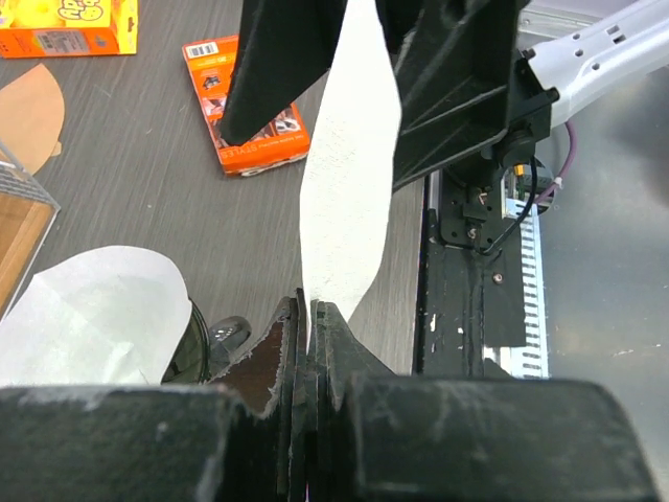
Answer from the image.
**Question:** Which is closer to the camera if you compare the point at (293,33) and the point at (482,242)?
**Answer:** the point at (293,33)

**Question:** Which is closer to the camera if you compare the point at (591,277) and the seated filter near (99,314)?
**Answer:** the seated filter near (99,314)

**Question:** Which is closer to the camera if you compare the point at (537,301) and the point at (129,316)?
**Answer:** the point at (129,316)

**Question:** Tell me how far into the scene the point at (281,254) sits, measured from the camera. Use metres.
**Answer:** 0.466 m

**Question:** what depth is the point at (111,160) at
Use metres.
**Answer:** 0.480 m

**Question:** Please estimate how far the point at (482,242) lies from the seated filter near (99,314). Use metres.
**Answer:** 0.382 m

